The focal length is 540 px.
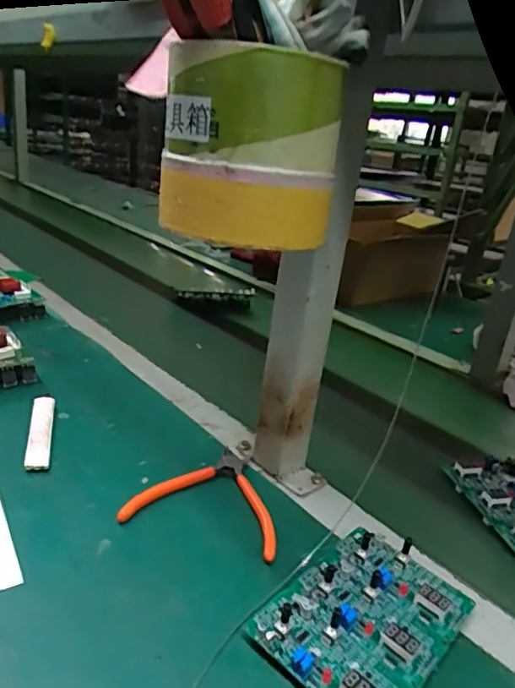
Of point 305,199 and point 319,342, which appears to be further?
point 319,342

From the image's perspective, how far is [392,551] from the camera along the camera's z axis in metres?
0.44

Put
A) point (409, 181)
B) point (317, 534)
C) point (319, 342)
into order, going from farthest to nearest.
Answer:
1. point (409, 181)
2. point (319, 342)
3. point (317, 534)

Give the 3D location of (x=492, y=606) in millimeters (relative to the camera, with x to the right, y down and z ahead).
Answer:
(180, 201, 415)

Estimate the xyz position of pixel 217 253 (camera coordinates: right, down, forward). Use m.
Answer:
(-0.103, -0.233, 1.391)

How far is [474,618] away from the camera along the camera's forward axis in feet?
1.30

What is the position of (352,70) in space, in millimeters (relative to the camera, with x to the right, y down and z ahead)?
(63, -183, 362)

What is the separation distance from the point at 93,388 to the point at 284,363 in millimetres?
268

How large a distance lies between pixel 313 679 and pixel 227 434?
289mm

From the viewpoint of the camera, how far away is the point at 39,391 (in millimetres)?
608

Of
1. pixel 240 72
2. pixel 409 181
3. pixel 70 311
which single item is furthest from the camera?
pixel 409 181

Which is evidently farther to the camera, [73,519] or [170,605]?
[73,519]

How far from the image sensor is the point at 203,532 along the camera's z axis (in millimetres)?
453

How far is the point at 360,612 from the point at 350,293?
76.3cm

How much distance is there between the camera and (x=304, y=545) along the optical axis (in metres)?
0.43

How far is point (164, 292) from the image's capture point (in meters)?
1.05

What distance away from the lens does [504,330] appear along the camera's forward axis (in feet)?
2.55

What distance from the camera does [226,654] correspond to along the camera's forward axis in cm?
35.3

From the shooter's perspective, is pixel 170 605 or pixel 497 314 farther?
pixel 497 314

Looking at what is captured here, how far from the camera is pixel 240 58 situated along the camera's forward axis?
0.33m

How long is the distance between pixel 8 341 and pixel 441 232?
2.696 feet

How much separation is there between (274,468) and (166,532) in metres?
0.13

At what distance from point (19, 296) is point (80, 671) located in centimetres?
59.4
